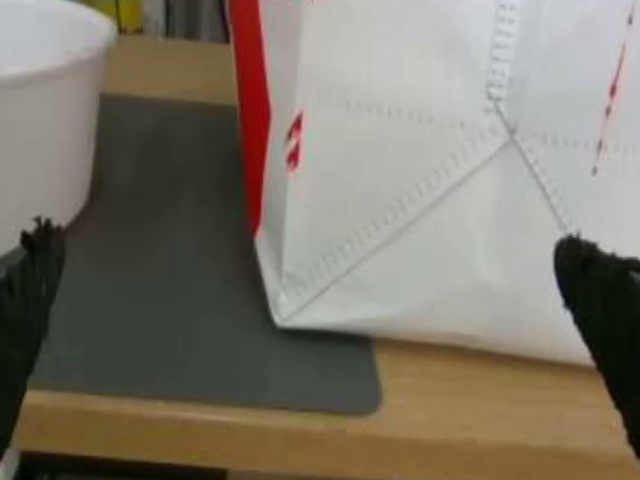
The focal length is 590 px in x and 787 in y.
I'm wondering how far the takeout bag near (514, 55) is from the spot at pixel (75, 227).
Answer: 28.0 cm
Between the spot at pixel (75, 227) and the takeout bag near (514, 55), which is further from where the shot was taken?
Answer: the spot at pixel (75, 227)
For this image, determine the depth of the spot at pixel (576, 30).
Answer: 28.1 cm
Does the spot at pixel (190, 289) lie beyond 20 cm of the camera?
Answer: yes
